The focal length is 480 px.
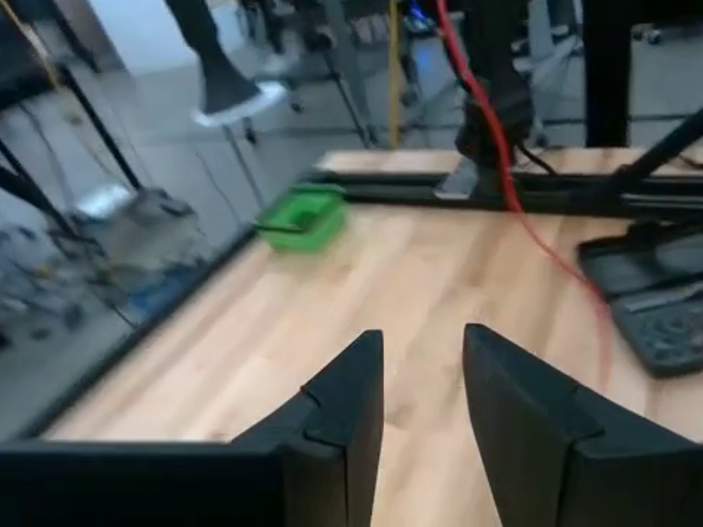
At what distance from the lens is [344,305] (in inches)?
23.46

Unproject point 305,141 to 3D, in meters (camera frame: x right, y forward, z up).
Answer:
(-0.326, 3.425, 0.874)

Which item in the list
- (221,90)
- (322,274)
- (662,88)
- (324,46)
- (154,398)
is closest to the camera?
(154,398)

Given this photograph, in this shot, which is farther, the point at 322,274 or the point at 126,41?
the point at 126,41

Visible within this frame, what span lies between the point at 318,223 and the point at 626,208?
41.0 centimetres

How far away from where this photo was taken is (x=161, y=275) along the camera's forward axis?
8.022ft

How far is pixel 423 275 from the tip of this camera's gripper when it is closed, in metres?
0.490

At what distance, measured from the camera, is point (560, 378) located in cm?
7.6

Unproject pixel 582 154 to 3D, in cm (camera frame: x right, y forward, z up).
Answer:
(35.3, 70.6, 16.7)

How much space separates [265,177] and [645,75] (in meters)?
2.313

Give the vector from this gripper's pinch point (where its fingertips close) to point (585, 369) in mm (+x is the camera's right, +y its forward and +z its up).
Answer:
(196, 309, -76)

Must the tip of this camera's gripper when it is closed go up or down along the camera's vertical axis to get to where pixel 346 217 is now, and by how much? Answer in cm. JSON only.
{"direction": "up", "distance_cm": 9.4}

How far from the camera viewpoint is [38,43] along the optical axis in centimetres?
238.6

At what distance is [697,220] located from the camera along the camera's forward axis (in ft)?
1.662

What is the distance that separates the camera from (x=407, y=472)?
0.393 m

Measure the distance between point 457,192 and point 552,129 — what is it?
200.5 cm

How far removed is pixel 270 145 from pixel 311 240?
301.4 centimetres

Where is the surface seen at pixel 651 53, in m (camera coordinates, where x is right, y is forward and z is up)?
(1.827, 2.787, 1.282)

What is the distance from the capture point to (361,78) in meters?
2.891

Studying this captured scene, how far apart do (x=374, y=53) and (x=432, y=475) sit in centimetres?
308.7

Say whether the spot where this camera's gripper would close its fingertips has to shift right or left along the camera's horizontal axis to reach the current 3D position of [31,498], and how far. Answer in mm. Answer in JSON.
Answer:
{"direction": "left", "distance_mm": 40}

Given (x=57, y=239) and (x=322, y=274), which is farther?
(x=57, y=239)

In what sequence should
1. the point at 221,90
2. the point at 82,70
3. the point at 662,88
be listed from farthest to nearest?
1. the point at 82,70
2. the point at 662,88
3. the point at 221,90

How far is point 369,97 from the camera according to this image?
3.100 metres

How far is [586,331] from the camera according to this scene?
449mm

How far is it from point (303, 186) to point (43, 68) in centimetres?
237.5
